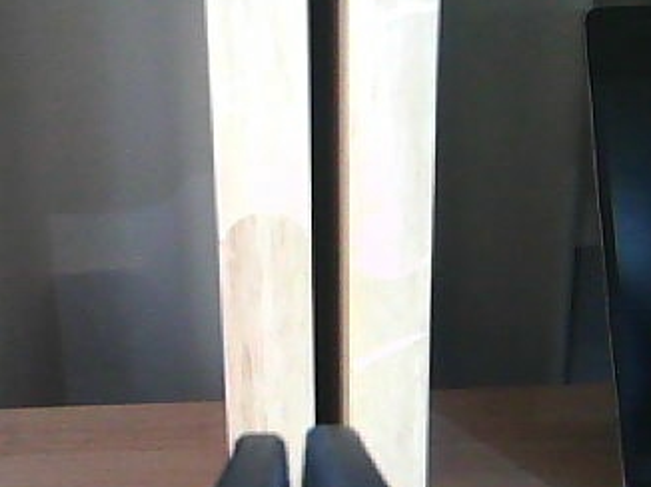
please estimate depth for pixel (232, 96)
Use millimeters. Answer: around 184 mm
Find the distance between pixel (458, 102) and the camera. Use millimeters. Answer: around 555 mm
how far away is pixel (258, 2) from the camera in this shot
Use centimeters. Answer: around 18 cm
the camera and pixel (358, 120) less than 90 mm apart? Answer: no
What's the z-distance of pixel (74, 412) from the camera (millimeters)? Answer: around 531 mm
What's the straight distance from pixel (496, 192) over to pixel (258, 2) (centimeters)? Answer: around 40 cm
